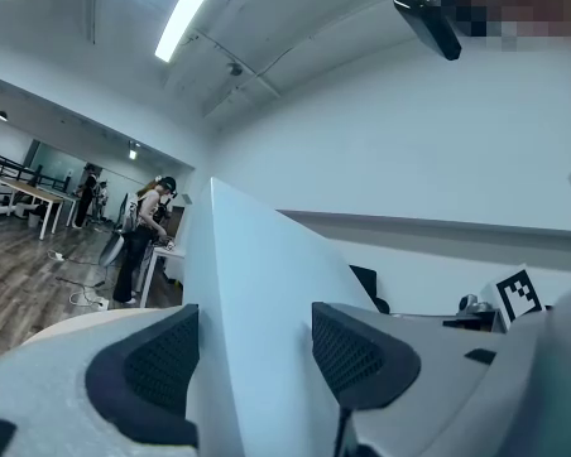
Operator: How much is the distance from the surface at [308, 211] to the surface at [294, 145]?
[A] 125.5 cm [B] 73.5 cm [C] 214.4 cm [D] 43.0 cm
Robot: B
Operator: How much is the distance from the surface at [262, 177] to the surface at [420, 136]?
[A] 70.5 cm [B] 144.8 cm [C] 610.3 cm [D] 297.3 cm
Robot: B
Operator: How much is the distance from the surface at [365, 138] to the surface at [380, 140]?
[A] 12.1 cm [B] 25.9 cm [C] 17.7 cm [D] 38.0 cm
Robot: A
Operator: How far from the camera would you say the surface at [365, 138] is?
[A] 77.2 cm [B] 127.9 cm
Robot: B
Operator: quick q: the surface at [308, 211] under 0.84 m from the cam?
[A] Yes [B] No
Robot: B
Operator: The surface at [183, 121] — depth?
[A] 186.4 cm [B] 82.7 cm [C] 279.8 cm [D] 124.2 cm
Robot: C
